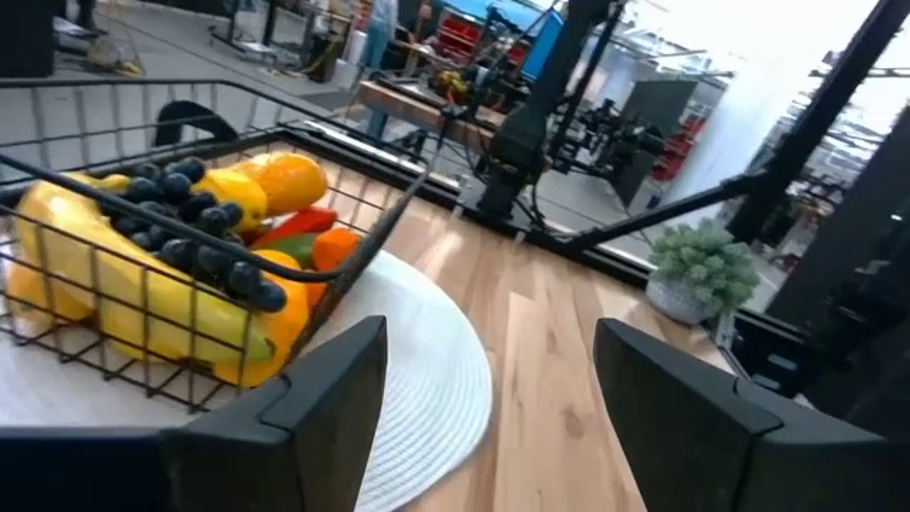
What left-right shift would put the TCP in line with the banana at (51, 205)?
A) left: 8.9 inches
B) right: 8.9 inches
A
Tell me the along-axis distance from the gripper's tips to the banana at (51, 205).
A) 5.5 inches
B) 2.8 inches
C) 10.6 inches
A
